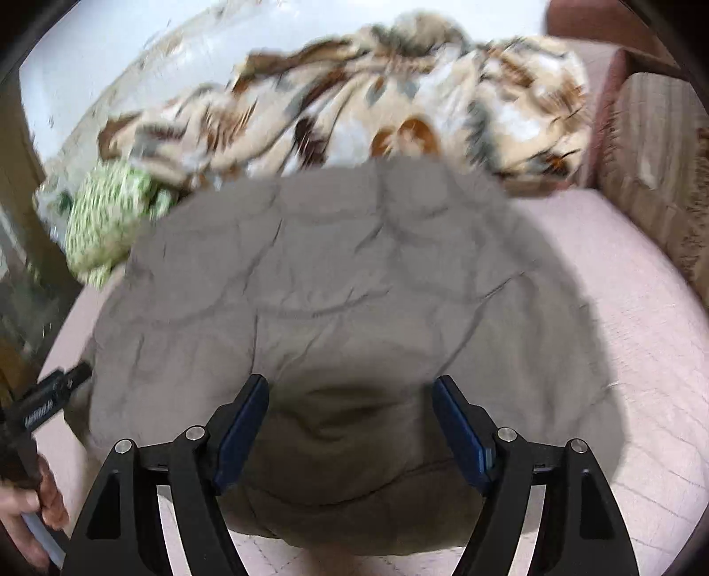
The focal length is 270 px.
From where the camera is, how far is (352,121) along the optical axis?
35.2 centimetres

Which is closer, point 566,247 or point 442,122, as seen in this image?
point 566,247

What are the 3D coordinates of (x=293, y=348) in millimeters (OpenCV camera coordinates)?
(-31, 23, 145)

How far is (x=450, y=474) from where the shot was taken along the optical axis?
0.318 ft

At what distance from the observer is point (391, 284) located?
0.16m

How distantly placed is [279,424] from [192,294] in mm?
127

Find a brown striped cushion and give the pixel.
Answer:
(656, 169)

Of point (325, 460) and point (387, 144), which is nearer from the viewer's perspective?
point (325, 460)

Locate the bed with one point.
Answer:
[591, 258]

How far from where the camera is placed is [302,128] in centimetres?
36.4

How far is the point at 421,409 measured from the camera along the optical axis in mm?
117

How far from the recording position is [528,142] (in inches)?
11.43

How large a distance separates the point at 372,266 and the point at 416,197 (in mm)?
92

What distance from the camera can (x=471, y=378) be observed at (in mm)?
121

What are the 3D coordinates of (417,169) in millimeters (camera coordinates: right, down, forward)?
(64, -130, 232)

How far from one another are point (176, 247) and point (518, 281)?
29.4cm

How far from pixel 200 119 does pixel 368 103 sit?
32.2cm

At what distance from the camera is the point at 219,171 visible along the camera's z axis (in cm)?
38.4

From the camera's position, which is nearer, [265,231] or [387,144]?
[265,231]

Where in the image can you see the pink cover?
(642, 332)
